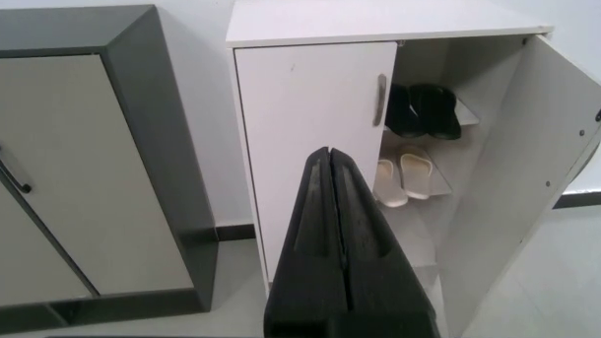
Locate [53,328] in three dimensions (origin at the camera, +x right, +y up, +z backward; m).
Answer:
(-0.662, -0.429, -0.868)

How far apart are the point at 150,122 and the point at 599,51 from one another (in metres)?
1.051

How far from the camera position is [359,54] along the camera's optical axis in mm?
455

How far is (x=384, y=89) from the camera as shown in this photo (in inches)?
19.09

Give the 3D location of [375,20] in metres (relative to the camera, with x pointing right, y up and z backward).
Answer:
(0.114, 0.227, -0.497)

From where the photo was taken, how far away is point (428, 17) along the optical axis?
512 mm

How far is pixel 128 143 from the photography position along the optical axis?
0.511 m

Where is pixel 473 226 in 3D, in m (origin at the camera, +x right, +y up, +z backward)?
(0.368, -0.122, -0.689)

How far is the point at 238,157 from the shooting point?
864 mm

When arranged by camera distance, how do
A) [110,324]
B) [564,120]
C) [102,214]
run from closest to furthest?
[564,120] → [102,214] → [110,324]

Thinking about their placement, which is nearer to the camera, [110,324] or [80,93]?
[80,93]

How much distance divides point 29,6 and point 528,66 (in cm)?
87.2

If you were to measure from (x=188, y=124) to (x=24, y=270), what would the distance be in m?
0.468

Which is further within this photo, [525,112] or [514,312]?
[514,312]

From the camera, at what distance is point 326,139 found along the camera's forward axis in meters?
0.539

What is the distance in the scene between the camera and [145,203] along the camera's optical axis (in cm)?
59.3

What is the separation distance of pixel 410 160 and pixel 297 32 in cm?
49.4

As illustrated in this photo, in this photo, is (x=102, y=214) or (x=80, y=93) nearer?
(x=80, y=93)

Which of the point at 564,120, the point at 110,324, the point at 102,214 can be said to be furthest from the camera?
the point at 110,324

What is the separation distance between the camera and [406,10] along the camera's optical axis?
1.802ft

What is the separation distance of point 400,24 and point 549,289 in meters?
0.935

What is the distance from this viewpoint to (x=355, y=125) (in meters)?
0.528

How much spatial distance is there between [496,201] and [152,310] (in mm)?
874
